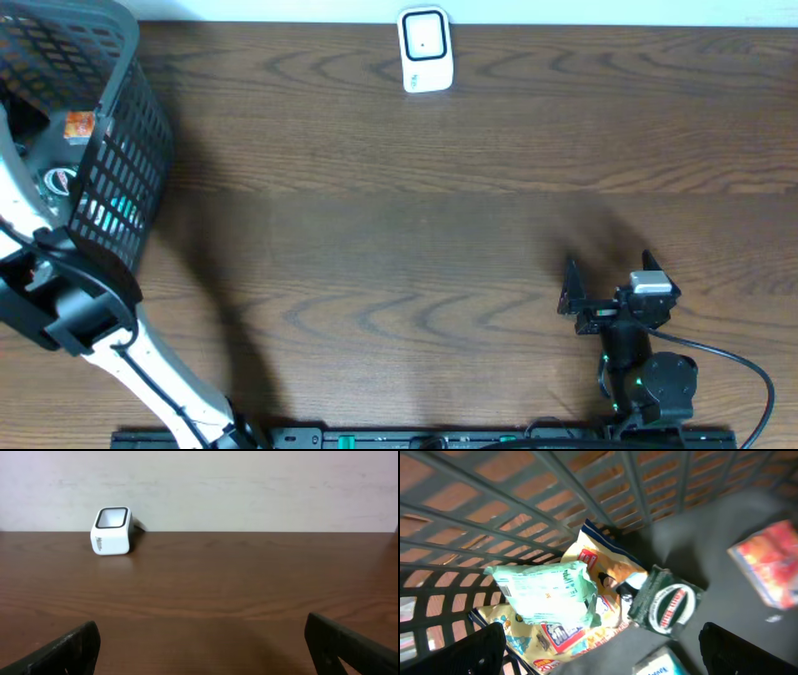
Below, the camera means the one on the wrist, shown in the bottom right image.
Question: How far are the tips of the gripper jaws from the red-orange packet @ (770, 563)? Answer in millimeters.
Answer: 191 millimeters.

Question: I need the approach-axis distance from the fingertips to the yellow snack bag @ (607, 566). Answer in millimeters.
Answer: 103 millimeters.

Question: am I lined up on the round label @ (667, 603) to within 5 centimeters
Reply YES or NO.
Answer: NO.

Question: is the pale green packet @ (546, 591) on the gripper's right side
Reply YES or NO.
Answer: NO.

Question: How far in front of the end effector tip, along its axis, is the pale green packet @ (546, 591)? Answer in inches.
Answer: 3.2 inches.

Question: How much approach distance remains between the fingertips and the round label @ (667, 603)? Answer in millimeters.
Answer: 95 millimeters.

